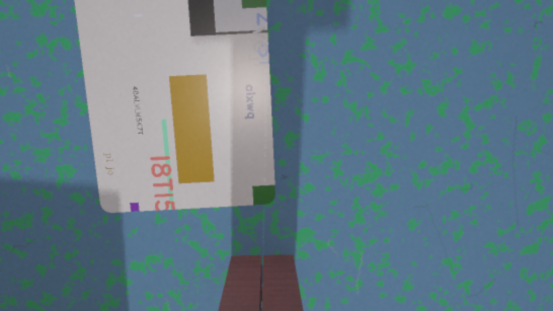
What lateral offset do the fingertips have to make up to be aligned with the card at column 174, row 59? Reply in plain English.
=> Relative to the jaws, the side-to-side position of the card at column 174, row 59 is 2.5 centimeters left.
